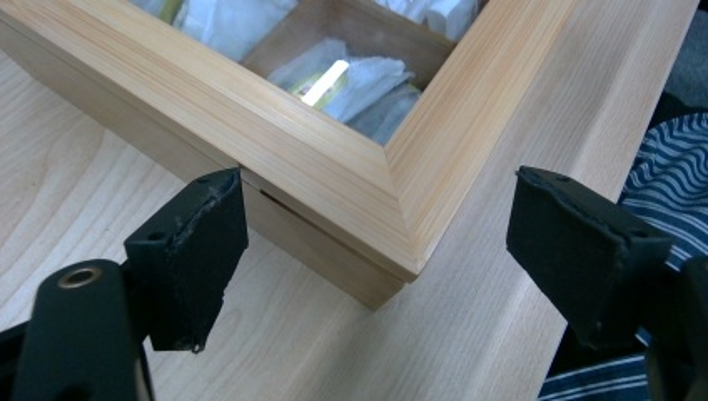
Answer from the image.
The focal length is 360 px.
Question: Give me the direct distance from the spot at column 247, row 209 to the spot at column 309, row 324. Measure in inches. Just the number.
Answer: 2

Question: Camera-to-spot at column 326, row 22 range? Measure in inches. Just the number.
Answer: 6

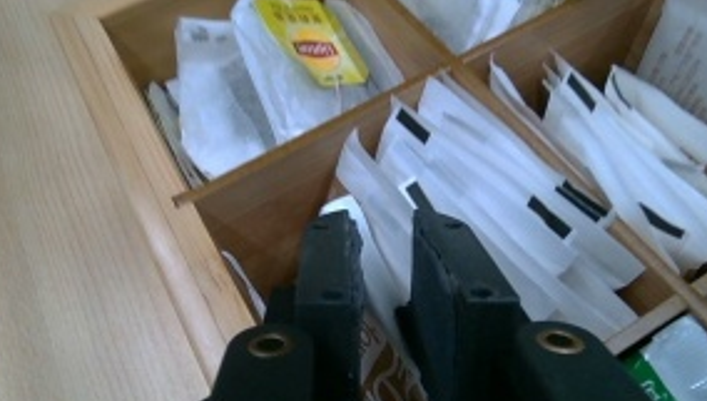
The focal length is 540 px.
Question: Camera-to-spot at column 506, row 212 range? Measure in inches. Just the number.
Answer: 4

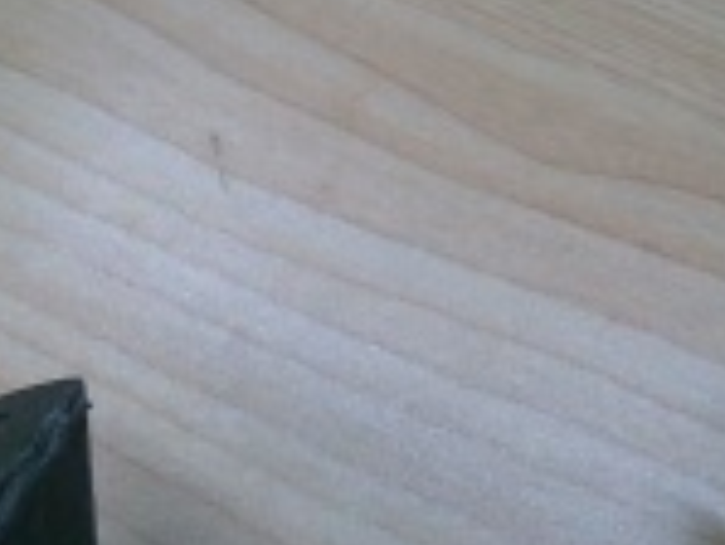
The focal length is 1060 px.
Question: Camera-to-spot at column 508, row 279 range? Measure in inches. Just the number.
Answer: 5

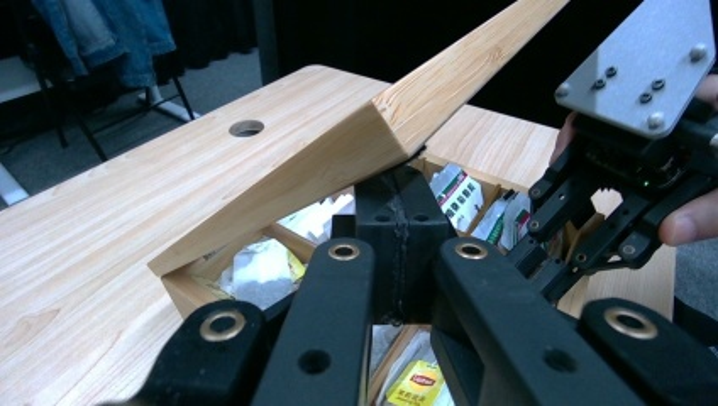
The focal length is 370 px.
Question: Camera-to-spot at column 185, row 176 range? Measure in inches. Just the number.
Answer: 17

